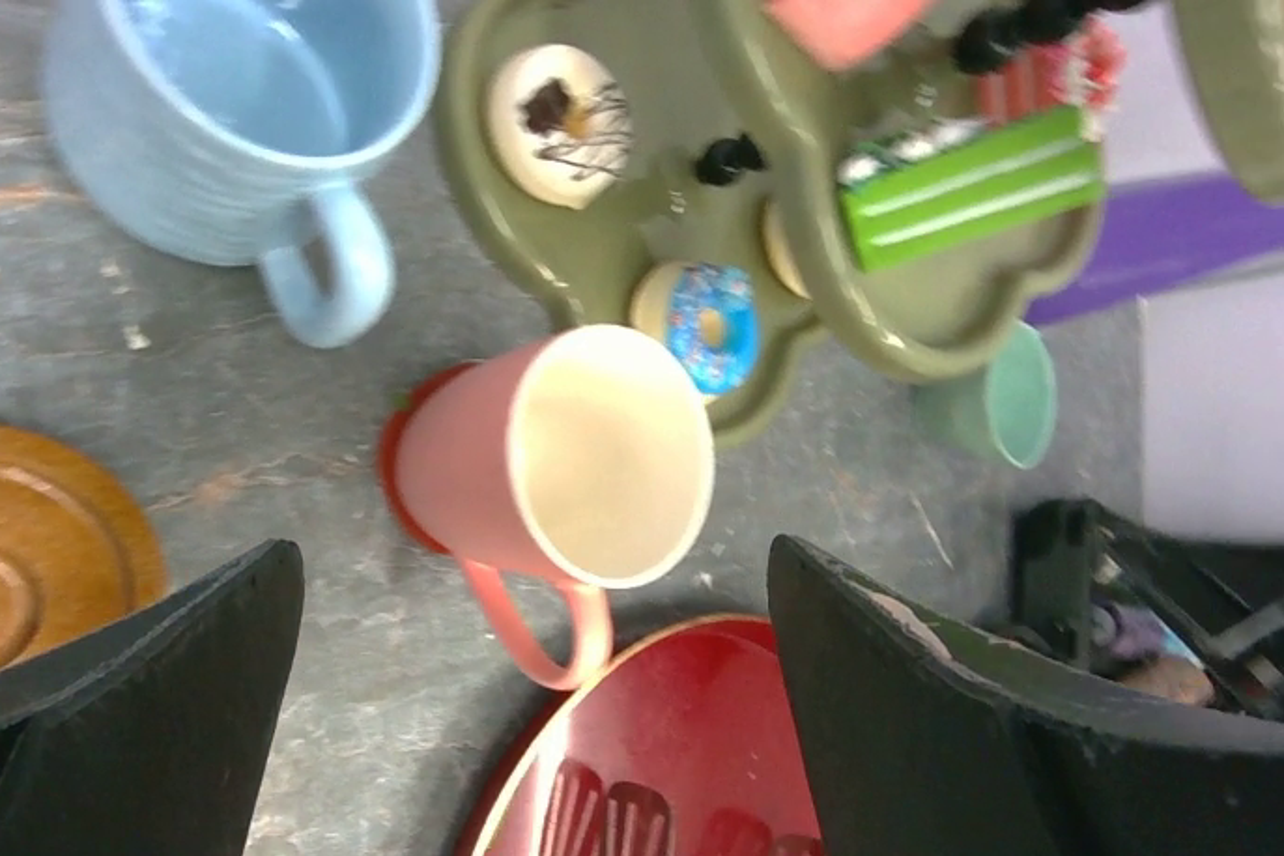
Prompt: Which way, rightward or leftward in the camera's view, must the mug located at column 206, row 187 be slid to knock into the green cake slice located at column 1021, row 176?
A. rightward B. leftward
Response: A

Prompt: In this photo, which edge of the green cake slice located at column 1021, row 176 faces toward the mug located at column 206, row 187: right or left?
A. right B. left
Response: B

